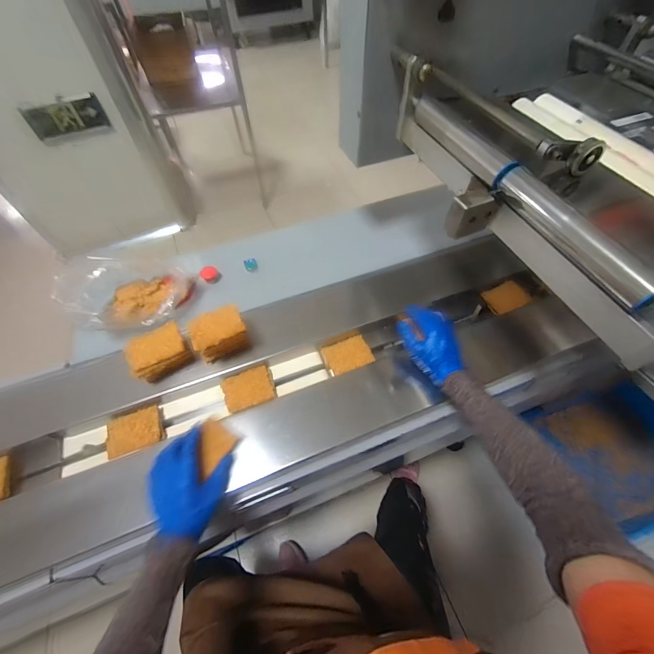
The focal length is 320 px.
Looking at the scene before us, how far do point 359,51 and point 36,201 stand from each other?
6.296 feet

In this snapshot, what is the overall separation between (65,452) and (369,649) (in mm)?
581

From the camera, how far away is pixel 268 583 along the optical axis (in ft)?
2.017

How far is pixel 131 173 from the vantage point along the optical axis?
1746 mm

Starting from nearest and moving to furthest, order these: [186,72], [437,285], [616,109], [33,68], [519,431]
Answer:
1. [519,431]
2. [616,109]
3. [437,285]
4. [33,68]
5. [186,72]

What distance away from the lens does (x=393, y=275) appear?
97.4 centimetres

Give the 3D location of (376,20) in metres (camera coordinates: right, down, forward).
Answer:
(0.074, -0.456, 0.474)

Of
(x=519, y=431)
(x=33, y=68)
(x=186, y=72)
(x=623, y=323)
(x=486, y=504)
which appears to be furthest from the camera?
(x=186, y=72)

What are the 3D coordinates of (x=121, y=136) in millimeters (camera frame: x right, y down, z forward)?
(-1020, -949, 1581)

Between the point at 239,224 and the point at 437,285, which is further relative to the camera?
the point at 239,224

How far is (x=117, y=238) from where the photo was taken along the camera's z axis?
1.910m

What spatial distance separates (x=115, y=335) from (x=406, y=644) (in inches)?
28.49

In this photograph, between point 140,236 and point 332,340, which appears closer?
point 332,340

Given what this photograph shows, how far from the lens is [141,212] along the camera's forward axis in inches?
74.62

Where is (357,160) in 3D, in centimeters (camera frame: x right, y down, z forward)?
(6.1, -34.0, 64.9)

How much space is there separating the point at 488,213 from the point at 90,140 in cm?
194.6

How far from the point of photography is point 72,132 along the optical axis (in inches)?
58.62

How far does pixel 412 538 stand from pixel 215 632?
0.404m

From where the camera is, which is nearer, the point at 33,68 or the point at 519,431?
the point at 519,431

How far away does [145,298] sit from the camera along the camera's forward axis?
0.708 metres

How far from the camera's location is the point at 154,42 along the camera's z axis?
175.4 centimetres

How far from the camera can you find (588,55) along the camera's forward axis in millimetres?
643

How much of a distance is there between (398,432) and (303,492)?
26.4 centimetres
